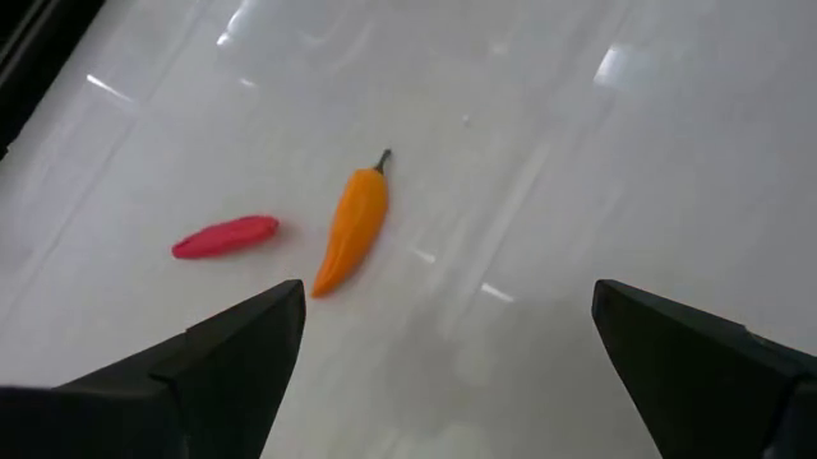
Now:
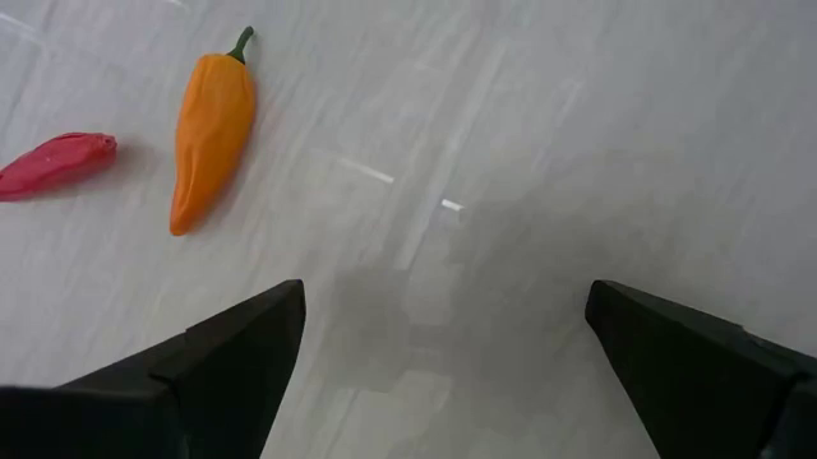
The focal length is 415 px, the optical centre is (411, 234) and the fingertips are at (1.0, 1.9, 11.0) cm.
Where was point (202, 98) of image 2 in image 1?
[353, 200]
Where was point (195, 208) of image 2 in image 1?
[333, 280]
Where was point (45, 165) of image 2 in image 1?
[228, 236]
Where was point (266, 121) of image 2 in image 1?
[392, 219]
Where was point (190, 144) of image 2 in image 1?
[340, 234]
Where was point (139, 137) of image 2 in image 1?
[294, 220]
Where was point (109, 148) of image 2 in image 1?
[275, 227]
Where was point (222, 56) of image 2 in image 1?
[369, 170]
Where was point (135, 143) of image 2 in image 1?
[289, 223]
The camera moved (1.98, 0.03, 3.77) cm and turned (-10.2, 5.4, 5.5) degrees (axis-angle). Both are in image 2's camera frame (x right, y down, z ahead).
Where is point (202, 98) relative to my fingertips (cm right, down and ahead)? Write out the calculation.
Same point in image 1: (353, 200)
Lens distortion: small
Without the rotation = (353, 200) rotated by (10.2, -5.4, -5.5) degrees = (303, 130)
Disparity in x = 303 - 202 = 101 px
Pixels from centre = 303 - 411 = -108 px
Depth = (focal length * move right - pixels from centre * move ahead) / disparity = (415 * 1.98 - (-108) * 3.77) / 101 = (821.7 - (-407.16)) / 101 = 1228.86 / 101 = 12.2 cm
Right of the camera = (x - centre x) * depth / focal length = (202 - 411) * 12.2 / 415 = -6.1 cm
Down from the camera = (y - centre y) * depth / focal length = (98 - 234) * 12.2 / 415 = -4.0 cm
From the fingertips = (right, down, depth) - fingertips = (-6.1, -4.0, 12.2) - (1.0, 1.9, 11.0) = (-7.1, -5.9, 1.2) cm
Between the fingers? no
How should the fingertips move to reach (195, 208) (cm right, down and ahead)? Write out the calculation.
Same point in image 1: (333, 280)
Lens distortion: small
Without the rotation = (333, 280) rotated by (10.2, -5.4, -5.5) degrees = (293, 215)
Disparity in x = 293 - 195 = 98 px
Pixels from centre = 293 - 411 = -118 px
Depth = (focal length * move right - pixels from centre * move ahead) / disparity = (415 * 1.98 - (-118) * 3.77) / 98 = (821.7 - (-444.86)) / 98 = 1266.56 / 98 = 12.9 cm
Right of the camera = (x - centre x) * depth / focal length = (195 - 411) * 12.9 / 415 = -6.7 cm
Down from the camera = (y - centre y) * depth / focal length = (208 - 234) * 12.9 / 415 = -0.8 cm
From the fingertips = (right, down, depth) - fingertips = (-6.7, -0.8, 12.9) - (1.0, 1.9, 11.0) = (-7.7, -2.7, 1.9) cm
Between the fingers? no
